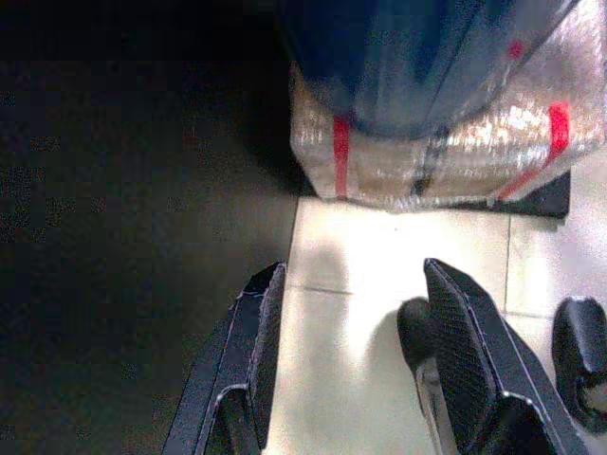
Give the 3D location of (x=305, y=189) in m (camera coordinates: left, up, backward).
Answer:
(0.004, 0.063, -0.648)

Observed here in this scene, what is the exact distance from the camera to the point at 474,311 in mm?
82

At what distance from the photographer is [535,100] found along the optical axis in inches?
14.63

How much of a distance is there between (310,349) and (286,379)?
0.061 m

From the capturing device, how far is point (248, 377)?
2.74 inches

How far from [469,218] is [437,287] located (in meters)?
0.551

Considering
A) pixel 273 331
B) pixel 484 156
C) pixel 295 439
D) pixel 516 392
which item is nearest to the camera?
pixel 516 392

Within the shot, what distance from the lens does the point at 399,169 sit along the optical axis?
0.493m

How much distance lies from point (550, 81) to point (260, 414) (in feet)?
1.379

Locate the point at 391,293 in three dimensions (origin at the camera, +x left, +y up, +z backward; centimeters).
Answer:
(-13.1, -10.5, -61.0)

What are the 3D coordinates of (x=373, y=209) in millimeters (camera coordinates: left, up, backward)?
(-105, 28, -627)

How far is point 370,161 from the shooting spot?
1.576ft

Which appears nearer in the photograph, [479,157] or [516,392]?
[516,392]

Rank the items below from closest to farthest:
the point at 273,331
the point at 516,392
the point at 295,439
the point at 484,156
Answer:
the point at 516,392 → the point at 273,331 → the point at 484,156 → the point at 295,439

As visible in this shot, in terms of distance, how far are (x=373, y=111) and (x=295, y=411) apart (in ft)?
1.547

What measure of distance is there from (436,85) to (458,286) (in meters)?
0.277

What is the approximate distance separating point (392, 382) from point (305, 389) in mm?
135

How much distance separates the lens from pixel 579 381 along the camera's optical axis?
1.764 feet

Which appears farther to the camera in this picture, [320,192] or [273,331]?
[320,192]

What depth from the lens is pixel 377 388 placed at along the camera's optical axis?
23.52 inches

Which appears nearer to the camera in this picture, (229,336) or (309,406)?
(229,336)

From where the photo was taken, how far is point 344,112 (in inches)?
15.74

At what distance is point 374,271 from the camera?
618 millimetres
